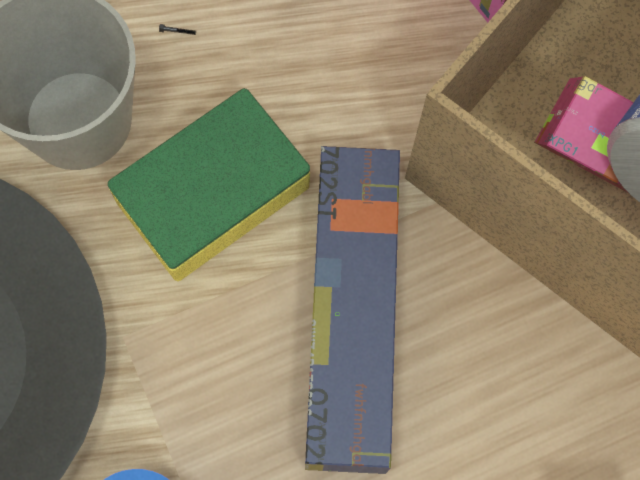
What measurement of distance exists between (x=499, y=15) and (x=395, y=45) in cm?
13.5

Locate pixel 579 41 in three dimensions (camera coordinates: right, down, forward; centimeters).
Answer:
(15.8, -12.1, 67.4)

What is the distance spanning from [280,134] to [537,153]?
15.4 centimetres

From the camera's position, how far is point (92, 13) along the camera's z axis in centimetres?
60.5

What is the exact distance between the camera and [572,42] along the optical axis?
67.4cm

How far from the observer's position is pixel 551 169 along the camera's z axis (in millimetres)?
650

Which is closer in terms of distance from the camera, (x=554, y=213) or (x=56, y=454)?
(x=554, y=213)

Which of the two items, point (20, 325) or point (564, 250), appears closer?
point (564, 250)

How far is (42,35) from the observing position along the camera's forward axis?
2.050 ft

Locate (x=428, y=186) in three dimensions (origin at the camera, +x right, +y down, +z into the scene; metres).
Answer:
(0.062, -0.031, 0.634)

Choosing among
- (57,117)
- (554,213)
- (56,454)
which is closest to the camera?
(554,213)

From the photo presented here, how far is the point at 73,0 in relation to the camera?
0.601 m

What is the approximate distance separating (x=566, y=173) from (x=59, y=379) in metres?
0.311

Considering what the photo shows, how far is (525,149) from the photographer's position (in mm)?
653

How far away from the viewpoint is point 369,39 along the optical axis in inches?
26.61

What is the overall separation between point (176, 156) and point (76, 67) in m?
0.094

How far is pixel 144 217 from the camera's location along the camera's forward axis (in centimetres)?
60.6

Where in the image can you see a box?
[354,312]
